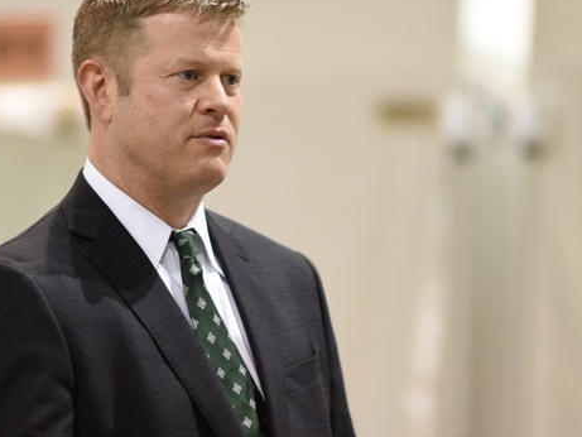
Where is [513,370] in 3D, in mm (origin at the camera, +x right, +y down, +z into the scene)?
(687, 472, 4123)

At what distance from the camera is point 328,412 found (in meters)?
1.82

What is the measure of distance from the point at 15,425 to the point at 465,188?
8.89ft

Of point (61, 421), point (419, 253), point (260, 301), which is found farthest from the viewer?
point (419, 253)

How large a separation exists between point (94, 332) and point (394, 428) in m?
2.51

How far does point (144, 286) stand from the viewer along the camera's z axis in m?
1.67

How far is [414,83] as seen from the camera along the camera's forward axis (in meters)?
4.00

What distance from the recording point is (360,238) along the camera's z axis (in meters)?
4.06

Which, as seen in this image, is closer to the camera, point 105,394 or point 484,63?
point 105,394

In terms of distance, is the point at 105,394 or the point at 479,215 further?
the point at 479,215

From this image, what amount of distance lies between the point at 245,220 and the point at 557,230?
3.13 ft

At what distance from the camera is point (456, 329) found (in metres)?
4.02

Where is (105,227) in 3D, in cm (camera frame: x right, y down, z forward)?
(-24, 1, 170)

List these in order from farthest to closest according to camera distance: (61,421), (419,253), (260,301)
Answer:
(419,253) → (260,301) → (61,421)

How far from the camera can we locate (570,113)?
405 centimetres

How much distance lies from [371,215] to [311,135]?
0.31 metres

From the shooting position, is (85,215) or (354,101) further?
(354,101)

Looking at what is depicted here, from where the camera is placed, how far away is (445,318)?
402 cm

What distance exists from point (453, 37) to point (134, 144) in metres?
2.35

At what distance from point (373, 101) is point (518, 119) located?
45 centimetres

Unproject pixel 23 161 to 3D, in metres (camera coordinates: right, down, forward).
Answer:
(-1.18, -0.25, 5.80)

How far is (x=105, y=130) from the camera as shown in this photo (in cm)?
175

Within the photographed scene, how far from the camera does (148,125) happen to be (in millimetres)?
1707
